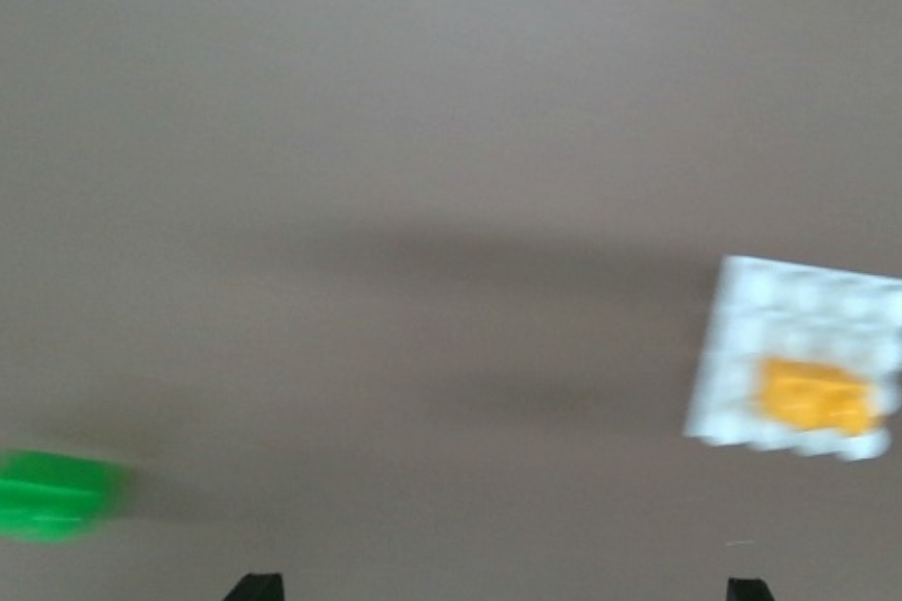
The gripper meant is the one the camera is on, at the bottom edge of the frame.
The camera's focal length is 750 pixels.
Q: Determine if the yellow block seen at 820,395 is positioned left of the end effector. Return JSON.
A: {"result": false}
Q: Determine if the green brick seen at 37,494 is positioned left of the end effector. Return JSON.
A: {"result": true}
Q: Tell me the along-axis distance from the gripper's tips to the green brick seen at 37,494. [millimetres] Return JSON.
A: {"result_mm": 280}
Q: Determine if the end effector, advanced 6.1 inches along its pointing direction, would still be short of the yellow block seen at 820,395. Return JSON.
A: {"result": true}
